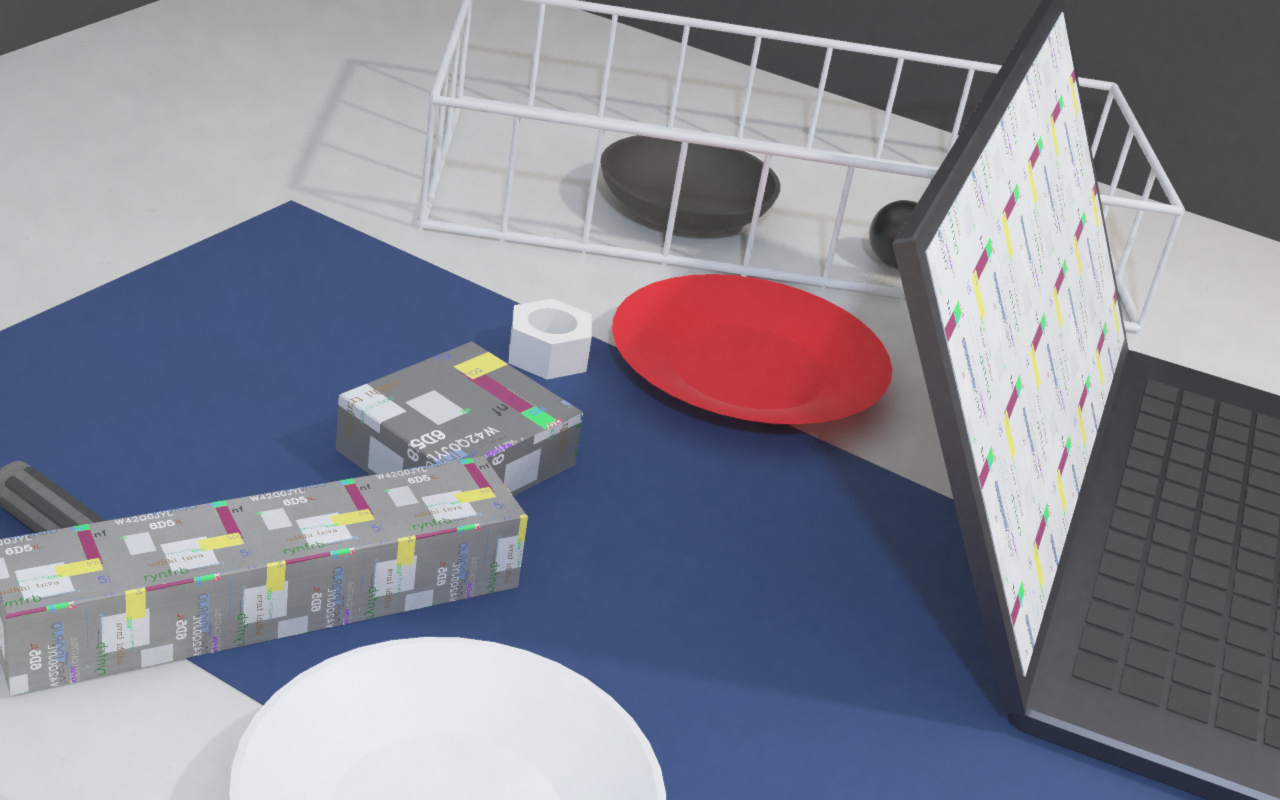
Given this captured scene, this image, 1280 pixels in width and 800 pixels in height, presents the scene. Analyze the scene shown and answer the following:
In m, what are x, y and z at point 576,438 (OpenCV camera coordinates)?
(-0.028, 0.017, 0.766)

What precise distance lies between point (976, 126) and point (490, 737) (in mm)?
305

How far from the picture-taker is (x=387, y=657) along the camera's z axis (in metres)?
0.622

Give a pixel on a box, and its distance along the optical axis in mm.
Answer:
(251, 570), 626 mm

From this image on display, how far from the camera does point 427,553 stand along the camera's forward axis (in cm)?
66.3

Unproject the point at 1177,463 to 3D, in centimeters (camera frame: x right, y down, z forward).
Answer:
(26.1, 3.1, 83.2)

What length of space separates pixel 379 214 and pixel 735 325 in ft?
0.699

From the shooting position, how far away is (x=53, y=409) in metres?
0.754

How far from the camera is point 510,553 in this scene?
684 mm

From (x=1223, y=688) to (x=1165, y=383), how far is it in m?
0.246

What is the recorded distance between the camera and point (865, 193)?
107.5 cm

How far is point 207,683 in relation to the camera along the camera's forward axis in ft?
2.058

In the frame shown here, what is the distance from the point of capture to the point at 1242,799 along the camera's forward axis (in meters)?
0.645

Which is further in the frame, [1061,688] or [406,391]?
[406,391]

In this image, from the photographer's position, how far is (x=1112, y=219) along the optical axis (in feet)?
3.599

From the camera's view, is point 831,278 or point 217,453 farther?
point 831,278

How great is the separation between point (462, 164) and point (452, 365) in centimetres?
27.9

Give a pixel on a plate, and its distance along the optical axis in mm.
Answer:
[752,349], 880 mm

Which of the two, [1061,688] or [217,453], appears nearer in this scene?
[1061,688]
